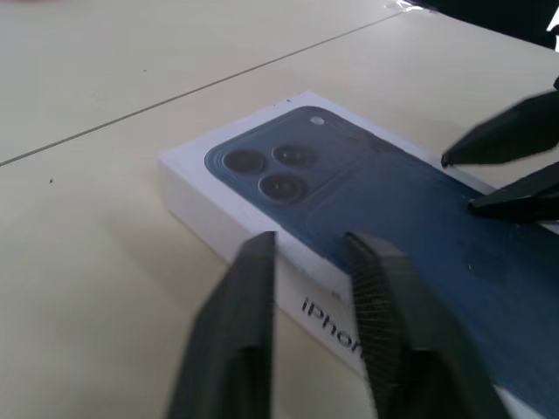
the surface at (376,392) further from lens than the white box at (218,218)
Nope.
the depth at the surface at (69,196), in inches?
6.3 in.
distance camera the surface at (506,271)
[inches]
4.6 in.
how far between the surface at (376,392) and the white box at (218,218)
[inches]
2.9 in.
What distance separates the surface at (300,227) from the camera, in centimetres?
11.3 cm.
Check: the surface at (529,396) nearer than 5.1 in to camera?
Yep.
